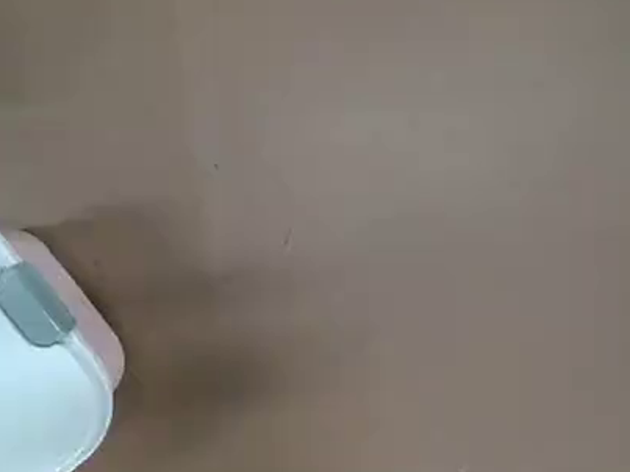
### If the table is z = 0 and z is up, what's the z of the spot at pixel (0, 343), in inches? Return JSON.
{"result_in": 5.7}

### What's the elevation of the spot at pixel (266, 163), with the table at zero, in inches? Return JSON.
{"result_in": 0.0}

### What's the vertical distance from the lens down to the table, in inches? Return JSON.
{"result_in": 23.9}

